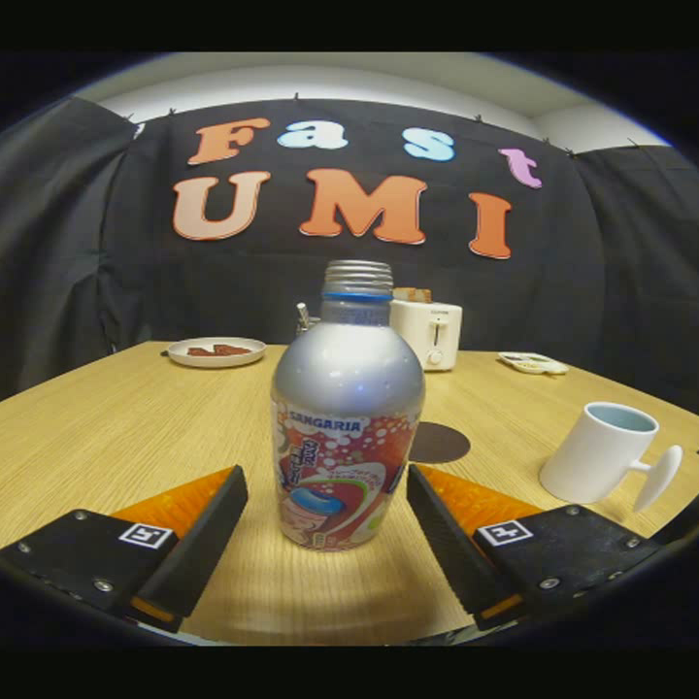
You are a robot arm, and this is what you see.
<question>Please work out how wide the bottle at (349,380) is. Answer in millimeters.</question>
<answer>~60 mm</answer>
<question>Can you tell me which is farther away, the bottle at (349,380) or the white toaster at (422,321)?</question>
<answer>The white toaster</answer>
